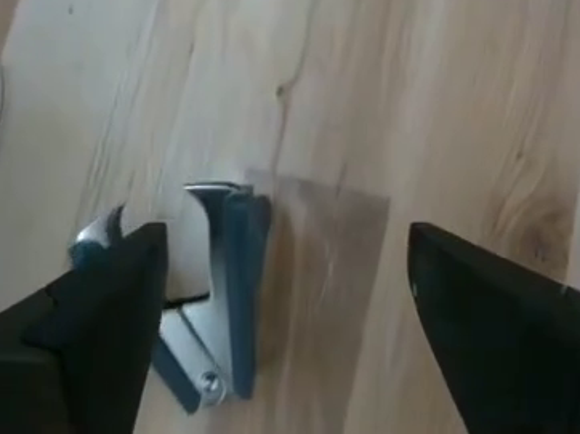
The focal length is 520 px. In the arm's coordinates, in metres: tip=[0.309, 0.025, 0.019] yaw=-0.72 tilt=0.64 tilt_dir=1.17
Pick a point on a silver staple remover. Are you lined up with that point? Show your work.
Silver staple remover: at (220, 293)
Where the gripper would land if lowered vertically: (309, 253)
Offset right in the picture ~ -0.019 m
Offset up in the picture ~ -0.010 m
Picture right, in the arm's axes = (cos(yaw), sin(yaw)) = (cos(-0.72), sin(-0.72)) = (0.752, -0.659)
Picture up, in the arm's axes = (-sin(yaw), cos(yaw)) = (0.659, 0.752)
Move = offset right * picture right + offset up * picture up = -0.019 * (0.752, -0.659) + (-0.010) * (0.659, 0.752) = (-0.021, 0.005) m
Target = tip + move = (0.309, 0.025) + (-0.021, 0.005) = (0.288, 0.030) m
Length of the move = sqrt((-0.021)**2 + 0.005**2) = 0.022 m
Lined up (within 0.02 m)? 0.022 >= 0.02, so no
